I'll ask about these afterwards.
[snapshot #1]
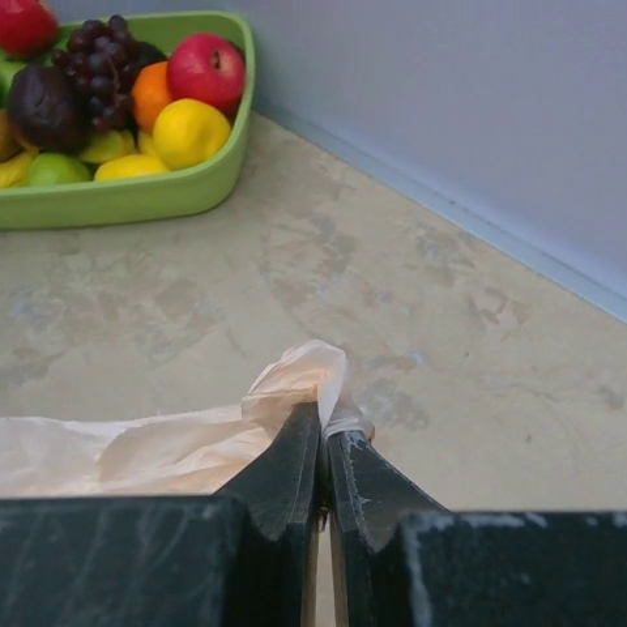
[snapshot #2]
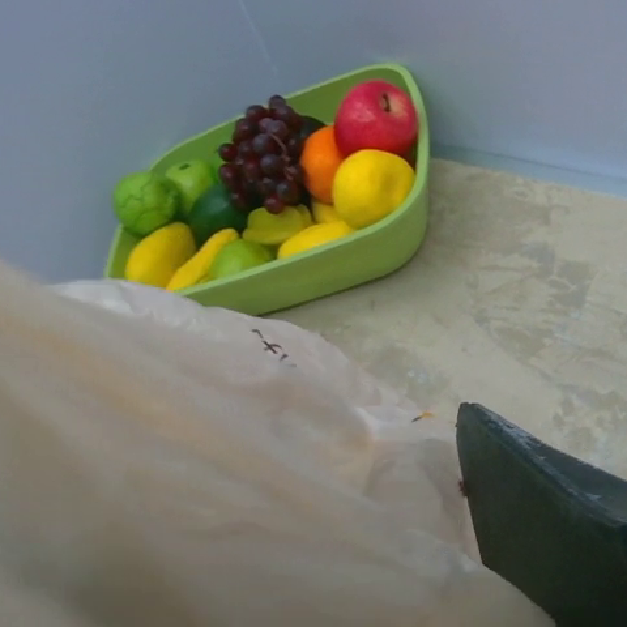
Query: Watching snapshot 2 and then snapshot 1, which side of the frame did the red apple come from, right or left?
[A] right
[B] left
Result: A
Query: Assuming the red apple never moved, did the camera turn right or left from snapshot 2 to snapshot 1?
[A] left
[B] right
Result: B
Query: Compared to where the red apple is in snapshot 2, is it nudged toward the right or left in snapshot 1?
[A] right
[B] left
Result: B
